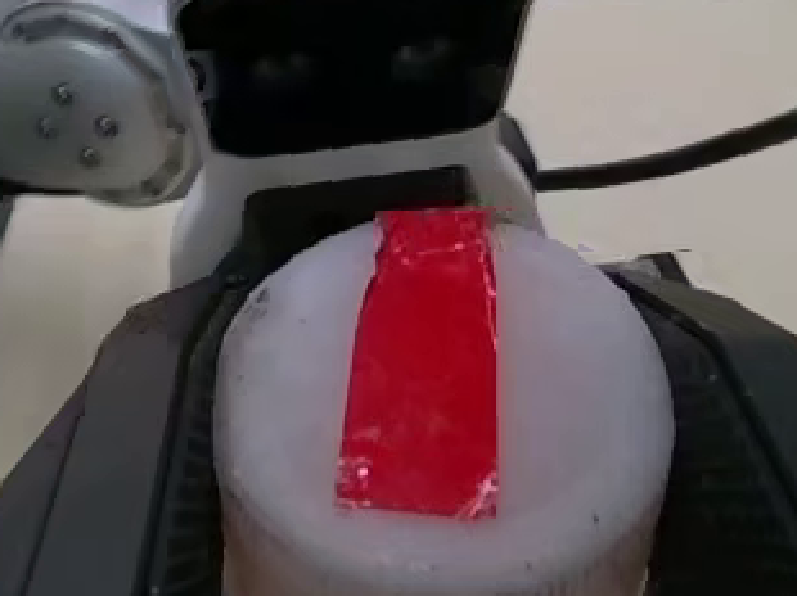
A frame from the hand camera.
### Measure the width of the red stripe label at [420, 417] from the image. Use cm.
about 1.1 cm

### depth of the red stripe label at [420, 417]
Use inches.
about 2.9 in

